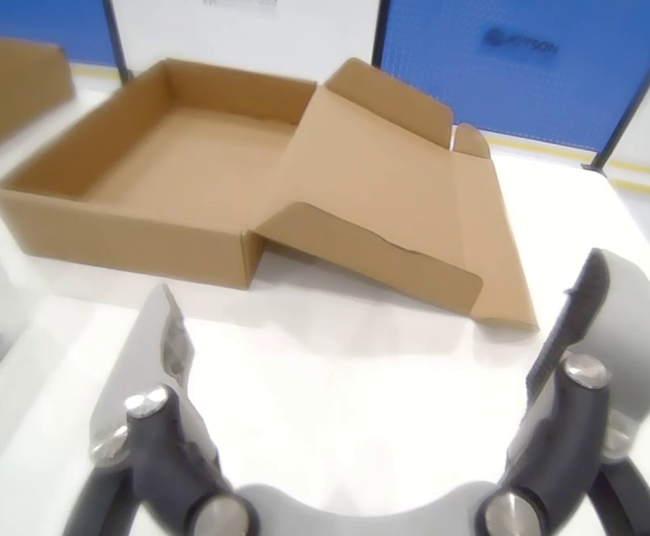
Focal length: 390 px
Comparing how far point column 138, row 372 and point column 401, row 132 are from the camera, the nearer is point column 138, row 372.
Point column 14, row 366 sits 29.4cm from the camera.
When point column 113, row 6 and point column 66, row 83 are compared by camera distance, the farther is point column 113, row 6.
Point column 308, row 458 sits 25.5cm from the camera.
From point column 34, row 188 to point column 401, row 132 it is 40.7cm.
Relative to the camera, point column 34, row 188 sits at a depth of 36.9cm.
